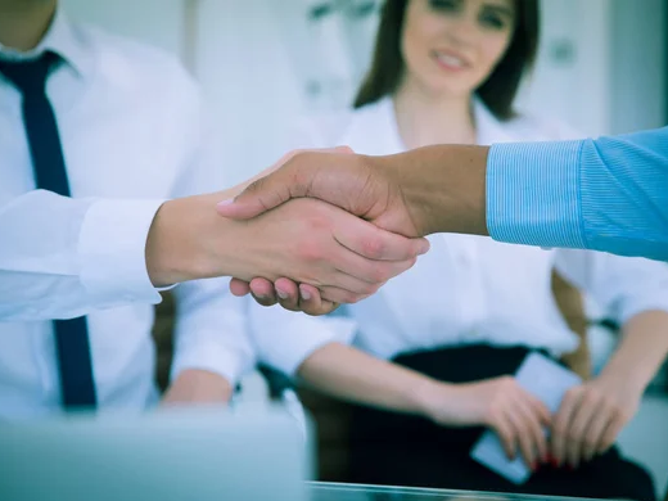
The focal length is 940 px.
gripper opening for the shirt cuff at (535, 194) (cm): 10.3
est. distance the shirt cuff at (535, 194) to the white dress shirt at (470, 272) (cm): 31.4
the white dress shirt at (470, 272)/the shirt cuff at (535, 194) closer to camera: shirt cuff
